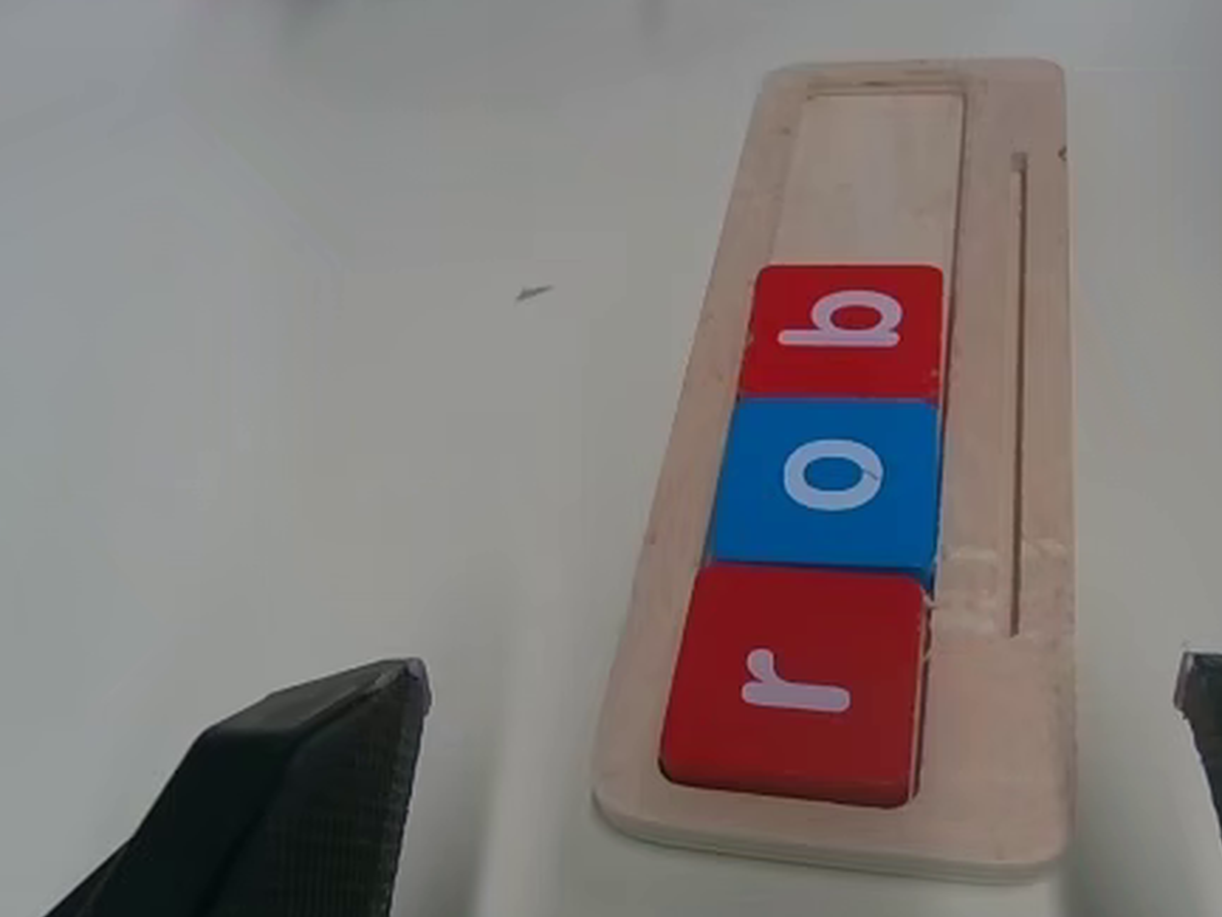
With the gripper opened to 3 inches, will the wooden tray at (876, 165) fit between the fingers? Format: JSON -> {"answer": true}
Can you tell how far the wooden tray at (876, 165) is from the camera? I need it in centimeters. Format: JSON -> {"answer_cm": 20.6}
